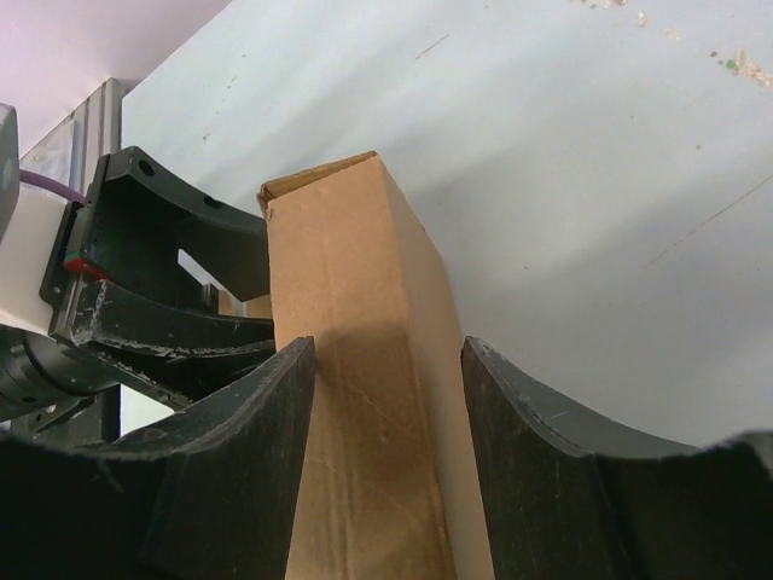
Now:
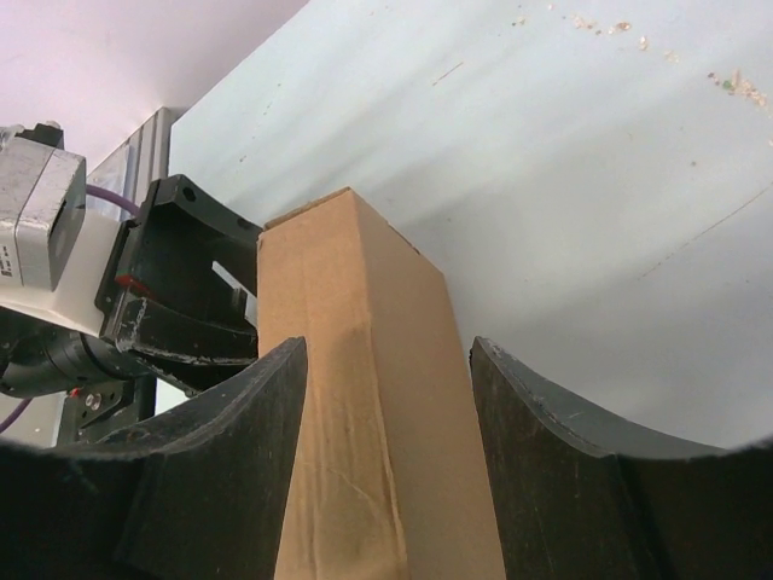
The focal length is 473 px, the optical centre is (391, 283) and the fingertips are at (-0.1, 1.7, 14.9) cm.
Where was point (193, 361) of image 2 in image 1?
[169, 354]
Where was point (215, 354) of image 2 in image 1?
[195, 345]
